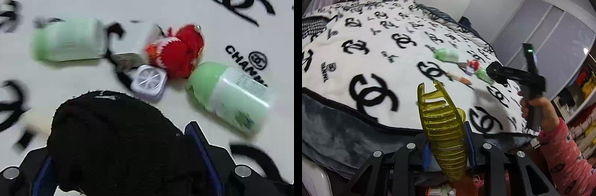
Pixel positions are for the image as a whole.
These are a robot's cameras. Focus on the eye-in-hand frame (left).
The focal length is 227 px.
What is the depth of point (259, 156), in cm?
16.7
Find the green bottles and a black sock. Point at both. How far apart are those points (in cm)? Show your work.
Green bottles: at (67, 40), depth ≈ 23.9 cm
Black sock: at (126, 148), depth ≈ 8.8 cm
Gap across the image ≈ 9.3 cm
Depth gap = 23.9 - 8.8 = 15.1 cm
Distance = √(gap across the image² + depth gap²) = √(9.3² + 15.1²) = 17.7 cm
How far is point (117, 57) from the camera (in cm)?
25.3
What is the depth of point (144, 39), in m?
0.246
